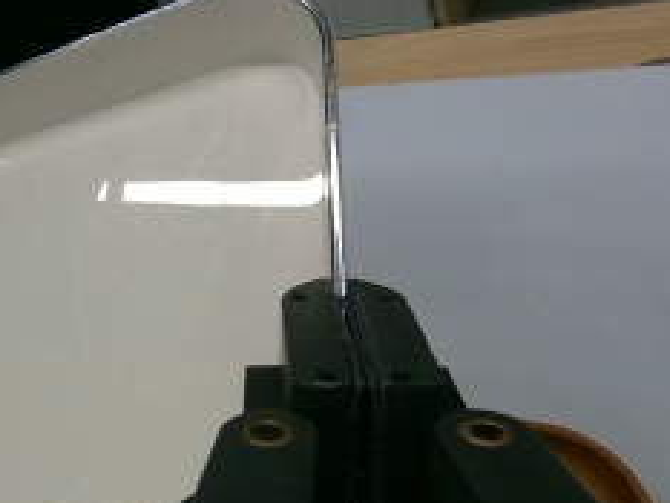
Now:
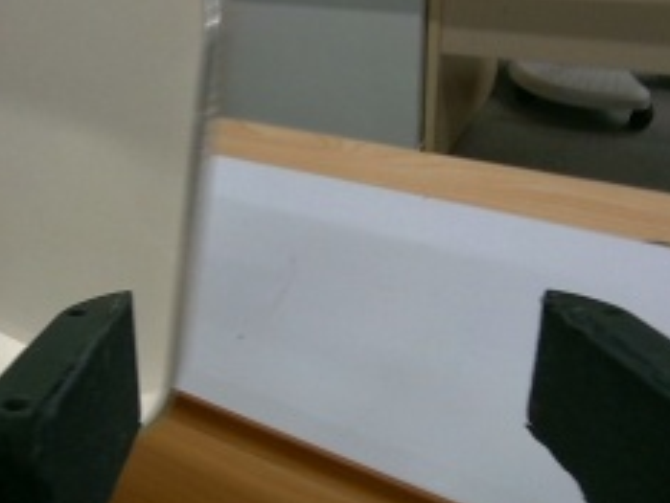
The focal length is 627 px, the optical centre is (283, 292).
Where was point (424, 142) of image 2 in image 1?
[436, 15]
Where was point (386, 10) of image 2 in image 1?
out of view
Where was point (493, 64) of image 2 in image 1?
out of view
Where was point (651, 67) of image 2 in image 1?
out of view
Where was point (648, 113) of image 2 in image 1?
out of view
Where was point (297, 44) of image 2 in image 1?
out of view
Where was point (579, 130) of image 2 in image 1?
out of view
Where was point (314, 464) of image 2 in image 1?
hidden
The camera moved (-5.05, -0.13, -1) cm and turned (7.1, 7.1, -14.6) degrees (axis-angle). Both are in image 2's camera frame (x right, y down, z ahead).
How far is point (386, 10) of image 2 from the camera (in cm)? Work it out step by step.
Match in image 1: out of view, so can't triangulate
Depth by eye ≈ 134.0 cm
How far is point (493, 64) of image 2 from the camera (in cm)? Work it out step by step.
Match in image 1: out of view, so can't triangulate
Depth by eye ≈ 181.6 cm
